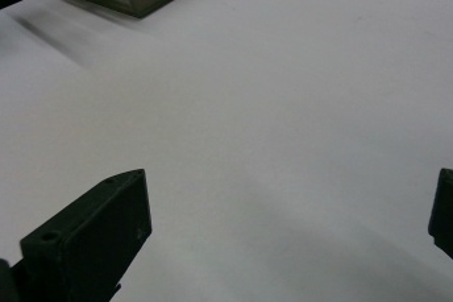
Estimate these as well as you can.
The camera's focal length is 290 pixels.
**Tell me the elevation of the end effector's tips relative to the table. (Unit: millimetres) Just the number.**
36

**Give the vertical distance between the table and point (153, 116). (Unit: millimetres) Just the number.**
0

